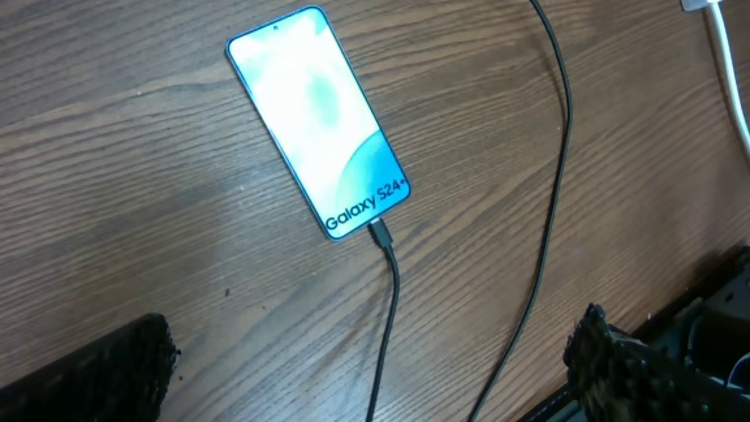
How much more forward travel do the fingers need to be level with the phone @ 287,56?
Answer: Approximately 233 millimetres
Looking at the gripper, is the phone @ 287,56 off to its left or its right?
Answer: Left
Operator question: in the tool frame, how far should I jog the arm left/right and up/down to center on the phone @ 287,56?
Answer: Left 64 millimetres; up 25 millimetres
